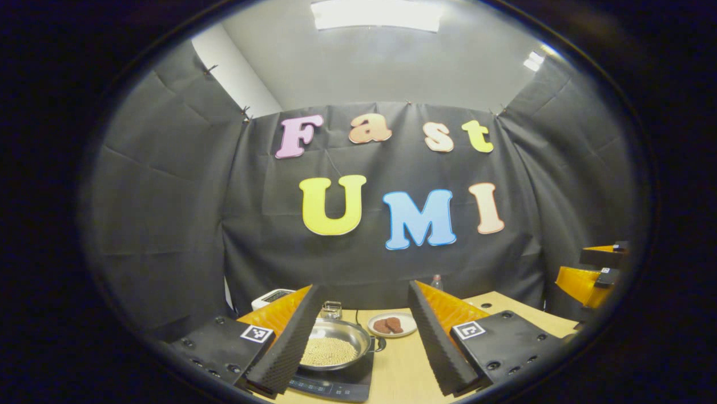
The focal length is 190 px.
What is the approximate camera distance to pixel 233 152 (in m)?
1.060

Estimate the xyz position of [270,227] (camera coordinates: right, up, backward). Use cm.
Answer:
(-48.1, -15.6, -90.3)

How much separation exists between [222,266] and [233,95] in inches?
78.93

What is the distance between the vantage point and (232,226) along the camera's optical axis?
90.8 cm

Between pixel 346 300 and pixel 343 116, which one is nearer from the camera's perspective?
pixel 346 300

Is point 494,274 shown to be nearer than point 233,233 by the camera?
Yes

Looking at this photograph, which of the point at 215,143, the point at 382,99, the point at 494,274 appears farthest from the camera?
the point at 382,99

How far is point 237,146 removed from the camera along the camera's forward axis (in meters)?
1.099

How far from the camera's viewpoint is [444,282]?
763 mm

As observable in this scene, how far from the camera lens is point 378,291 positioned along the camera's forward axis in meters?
0.811

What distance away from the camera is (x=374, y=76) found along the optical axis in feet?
6.505

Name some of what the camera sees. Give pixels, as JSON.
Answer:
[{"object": "cooktop", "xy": [336, 384]}]

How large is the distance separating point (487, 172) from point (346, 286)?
3.598ft

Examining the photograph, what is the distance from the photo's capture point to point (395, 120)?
108.9 cm

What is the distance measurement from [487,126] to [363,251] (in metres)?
1.352

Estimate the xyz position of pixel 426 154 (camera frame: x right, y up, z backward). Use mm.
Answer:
(397, 320, -980)

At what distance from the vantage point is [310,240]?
0.880 meters

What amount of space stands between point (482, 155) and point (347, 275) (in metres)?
1.150
